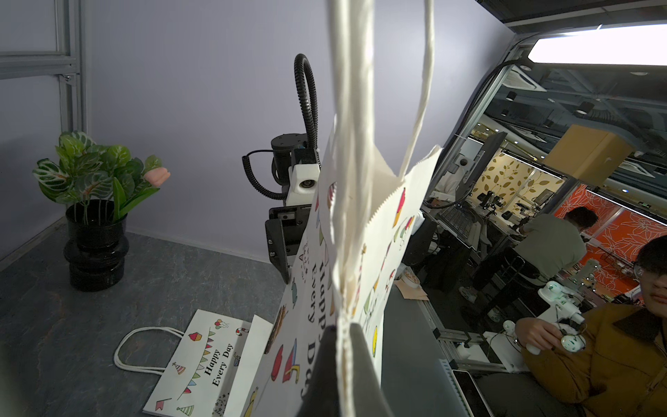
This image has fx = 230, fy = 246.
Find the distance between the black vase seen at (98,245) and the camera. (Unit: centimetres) 49.5 centimetres from the camera.
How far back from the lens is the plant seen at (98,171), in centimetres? 46.1 centimetres.
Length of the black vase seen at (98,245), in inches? It's about 7.8 inches long.
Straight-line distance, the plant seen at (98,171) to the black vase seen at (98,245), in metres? About 0.150 metres, straight-line.
